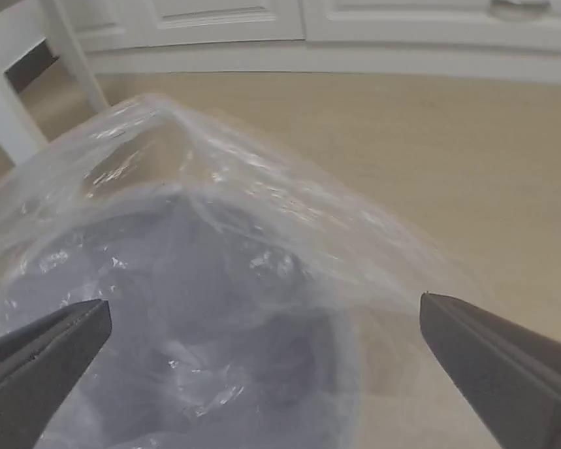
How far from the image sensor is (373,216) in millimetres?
459

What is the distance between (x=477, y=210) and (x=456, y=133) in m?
0.16

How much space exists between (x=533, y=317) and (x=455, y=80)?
0.46 m

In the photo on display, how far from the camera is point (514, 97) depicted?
0.53m

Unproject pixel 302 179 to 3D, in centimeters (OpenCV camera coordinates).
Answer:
(3.4, -6.7, 50.9)

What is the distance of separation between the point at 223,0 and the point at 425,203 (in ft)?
1.74

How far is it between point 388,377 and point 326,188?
267mm

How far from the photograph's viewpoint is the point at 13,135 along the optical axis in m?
0.20

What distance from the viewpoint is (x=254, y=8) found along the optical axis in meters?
0.57

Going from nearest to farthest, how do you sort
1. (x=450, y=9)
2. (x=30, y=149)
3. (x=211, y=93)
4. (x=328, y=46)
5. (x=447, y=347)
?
(x=447, y=347), (x=30, y=149), (x=450, y=9), (x=328, y=46), (x=211, y=93)

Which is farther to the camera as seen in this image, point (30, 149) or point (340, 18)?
point (340, 18)

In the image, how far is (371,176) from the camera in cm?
50.1

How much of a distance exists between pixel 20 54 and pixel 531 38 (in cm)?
144.2

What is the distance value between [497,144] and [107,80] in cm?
95.8

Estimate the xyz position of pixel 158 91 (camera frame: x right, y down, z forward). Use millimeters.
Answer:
(-297, -311, 740)

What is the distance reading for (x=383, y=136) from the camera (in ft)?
1.78

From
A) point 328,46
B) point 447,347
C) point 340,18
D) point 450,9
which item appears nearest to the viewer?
point 447,347

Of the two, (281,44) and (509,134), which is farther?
(281,44)

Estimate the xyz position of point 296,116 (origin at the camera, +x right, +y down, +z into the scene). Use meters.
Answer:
(0.031, -0.200, 0.608)

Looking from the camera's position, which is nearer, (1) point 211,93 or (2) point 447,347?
(2) point 447,347

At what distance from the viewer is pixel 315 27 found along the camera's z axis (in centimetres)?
57.3

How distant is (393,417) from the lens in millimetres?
330

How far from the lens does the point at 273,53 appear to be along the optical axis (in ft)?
2.17
